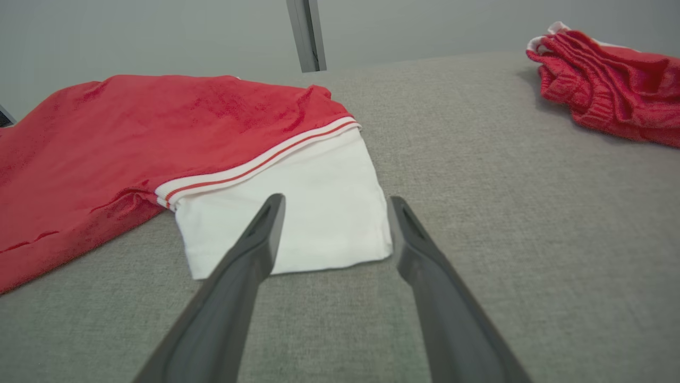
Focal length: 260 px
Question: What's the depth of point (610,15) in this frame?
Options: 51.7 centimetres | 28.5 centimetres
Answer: 51.7 centimetres

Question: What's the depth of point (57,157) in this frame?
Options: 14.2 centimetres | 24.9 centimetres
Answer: 24.9 centimetres

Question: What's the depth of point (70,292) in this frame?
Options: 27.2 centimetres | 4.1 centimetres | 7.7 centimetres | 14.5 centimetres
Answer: 14.5 centimetres

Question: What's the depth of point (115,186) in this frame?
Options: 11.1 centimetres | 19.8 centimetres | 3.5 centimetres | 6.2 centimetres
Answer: 19.8 centimetres

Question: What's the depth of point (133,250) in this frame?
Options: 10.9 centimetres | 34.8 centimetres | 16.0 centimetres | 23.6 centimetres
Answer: 16.0 centimetres

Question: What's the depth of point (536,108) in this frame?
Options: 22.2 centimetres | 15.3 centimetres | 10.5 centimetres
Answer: 22.2 centimetres

